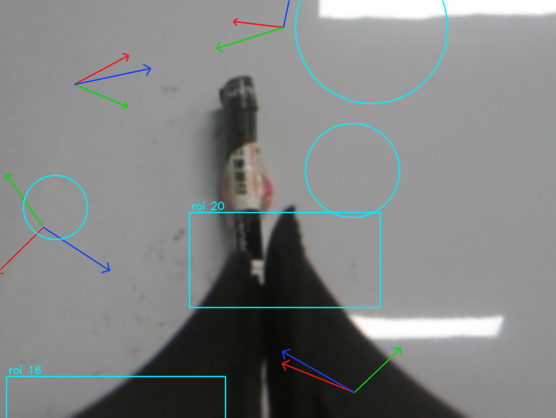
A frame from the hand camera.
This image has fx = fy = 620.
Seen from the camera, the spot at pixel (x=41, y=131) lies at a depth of 37.1 cm.
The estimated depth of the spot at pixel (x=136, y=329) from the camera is 34.8 cm.
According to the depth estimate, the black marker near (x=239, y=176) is 34.5 cm from the camera.
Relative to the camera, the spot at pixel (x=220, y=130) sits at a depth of 37.6 cm.
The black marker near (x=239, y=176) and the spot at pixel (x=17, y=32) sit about 17.6 cm from each other.
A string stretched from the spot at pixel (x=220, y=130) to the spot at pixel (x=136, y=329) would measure 12.5 cm.
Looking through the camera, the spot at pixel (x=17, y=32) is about 38.4 cm away.
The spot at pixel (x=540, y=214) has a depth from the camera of 37.1 cm.
